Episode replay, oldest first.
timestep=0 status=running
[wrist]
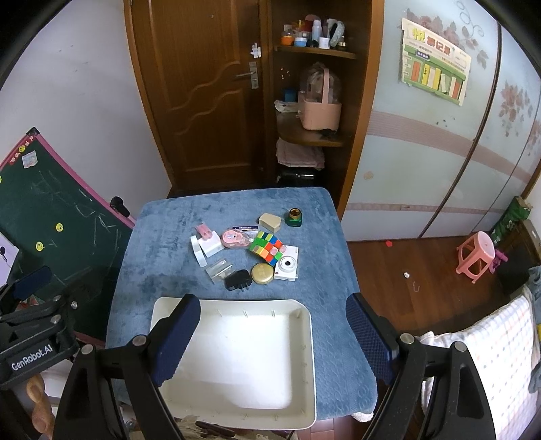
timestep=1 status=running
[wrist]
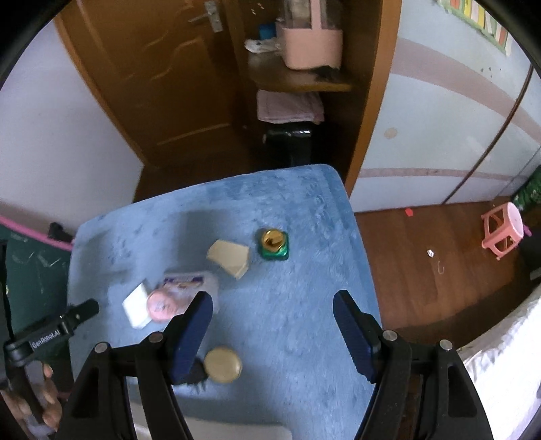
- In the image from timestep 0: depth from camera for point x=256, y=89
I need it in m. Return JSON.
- {"result_m": 1.058}
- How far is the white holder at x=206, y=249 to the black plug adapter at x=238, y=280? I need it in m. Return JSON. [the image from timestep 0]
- {"result_m": 0.121}
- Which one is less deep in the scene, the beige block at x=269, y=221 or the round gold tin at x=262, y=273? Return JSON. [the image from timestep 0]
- {"result": "round gold tin"}
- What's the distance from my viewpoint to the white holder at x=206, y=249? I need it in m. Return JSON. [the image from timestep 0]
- {"result_m": 0.511}
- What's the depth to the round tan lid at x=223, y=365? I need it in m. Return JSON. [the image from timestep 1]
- {"result_m": 0.238}
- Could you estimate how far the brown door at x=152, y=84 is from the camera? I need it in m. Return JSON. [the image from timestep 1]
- {"result_m": 0.736}
